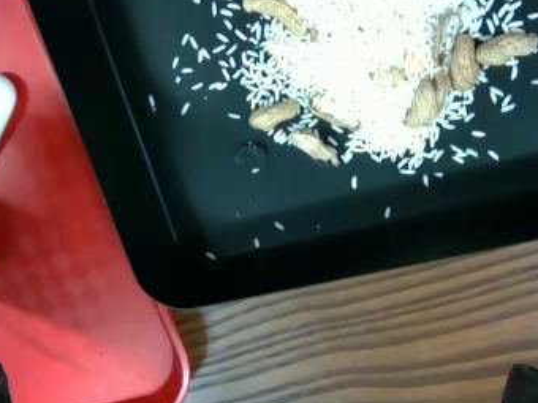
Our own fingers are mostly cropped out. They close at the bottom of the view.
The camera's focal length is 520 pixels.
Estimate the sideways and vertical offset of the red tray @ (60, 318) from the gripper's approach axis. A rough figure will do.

Move the gripper 124 millimeters left and 132 millimeters down.

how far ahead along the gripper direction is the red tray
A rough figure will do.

Close to 191 millimeters.

